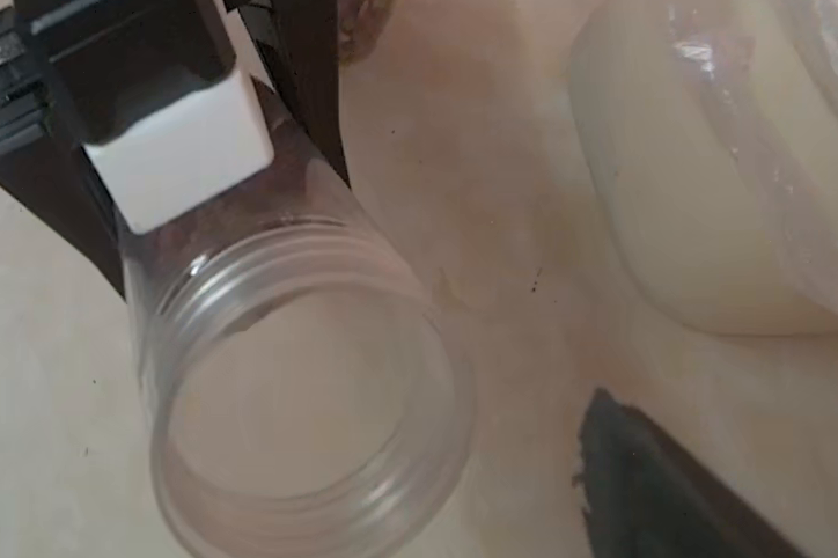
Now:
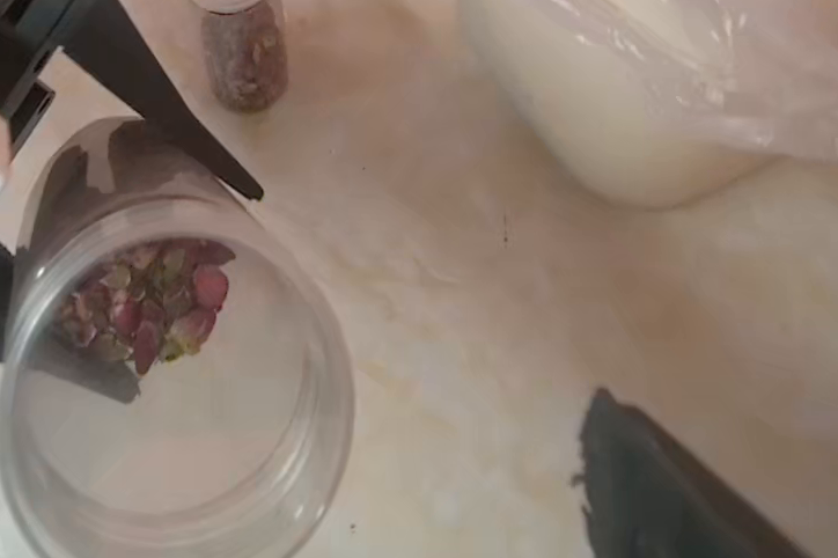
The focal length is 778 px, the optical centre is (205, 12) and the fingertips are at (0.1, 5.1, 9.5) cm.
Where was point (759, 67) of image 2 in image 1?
out of view
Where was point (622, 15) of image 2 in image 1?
[782, 146]
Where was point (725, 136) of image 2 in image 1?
out of view
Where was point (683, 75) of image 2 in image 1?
[827, 233]
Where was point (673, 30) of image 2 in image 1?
out of view
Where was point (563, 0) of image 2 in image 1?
[733, 105]
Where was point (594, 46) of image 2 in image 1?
[739, 162]
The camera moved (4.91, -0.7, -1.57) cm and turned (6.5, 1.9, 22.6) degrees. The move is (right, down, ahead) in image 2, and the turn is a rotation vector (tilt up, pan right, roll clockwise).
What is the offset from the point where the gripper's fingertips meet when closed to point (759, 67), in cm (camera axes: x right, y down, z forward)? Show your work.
Match in image 1: out of view, so can't triangulate
Depth by eye: about 23.9 cm
Right of the camera = (x - centre x) * depth / focal length = (759 - 205) * 23.9 / 778 = 17.0 cm
Down from the camera = (y - centre y) * depth / focal length = (67 - 12) * 23.9 / 778 = 1.7 cm
Offset = (right, down, depth) - fingertips = (17.0, 1.7, 23.9) - (0.1, 5.1, 9.5) = (16.9, -3.4, 14.4) cm
Is that point where the fingertips would close? no
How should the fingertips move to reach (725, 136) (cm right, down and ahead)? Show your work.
Match in image 1: out of view, so can't triangulate
Depth by eye: about 27.8 cm
Right of the camera: about 18.6 cm
Down from the camera: about 4.1 cm
Offset = (right, down, depth) - fingertips = (18.6, 4.1, 27.8) - (0.1, 5.1, 9.5) = (18.5, -1.0, 18.3) cm
Is that point where the fingertips would close? no
